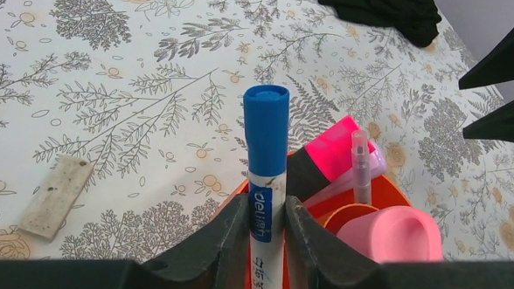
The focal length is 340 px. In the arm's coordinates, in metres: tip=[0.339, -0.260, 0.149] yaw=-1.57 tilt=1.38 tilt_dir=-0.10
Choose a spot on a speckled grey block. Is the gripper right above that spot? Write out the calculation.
Speckled grey block: pixel (47, 210)
Going straight down, the gripper lands at: (266, 203)
Error right in the image ≈ -0.093 m
Error up in the image ≈ 0.016 m (as if seen from straight overhead; perspective puts the point's pixel below the landing spot)
Image right, in the arm's axes = (cos(yaw), sin(yaw)) = (cos(-1.57), sin(-1.57)) = (0.001, -1.000)
Image up, in the arm's axes = (-sin(yaw), cos(yaw)) = (1.000, 0.001)
Move = error right × image right + error up × image up = -0.093 × (0.001, -1.000) + 0.016 × (1.000, 0.001) = (0.016, 0.093) m
Goal = tip + move = (0.339, -0.260) + (0.016, 0.093) = (0.355, -0.167) m
Distance to move = √(0.016² + 0.093²) = 0.094 m
Lined up (within 0.02 m)? 0.094 ≥ 0.02, so no
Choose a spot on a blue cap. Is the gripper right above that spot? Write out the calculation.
Blue cap: pixel (265, 101)
Going straight down, the gripper lands at: (266, 203)
Error right in the image ≈ -0.024 m
Error up in the image ≈ 0.016 m
Image right, in the arm's axes = (cos(yaw), sin(yaw)) = (cos(-1.57), sin(-1.57)) = (0.001, -1.000)
Image up, in the arm's axes = (-sin(yaw), cos(yaw)) = (1.000, 0.001)
Move = error right × image right + error up × image up = -0.024 × (0.001, -1.000) + 0.016 × (1.000, 0.001) = (0.016, 0.024) m
Goal = tip + move = (0.339, -0.260) + (0.016, 0.024) = (0.355, -0.236) m
Distance to move = √(0.016² + 0.024²) = 0.029 m
Lined up (within 0.02 m)? 0.029 ≥ 0.02, so no
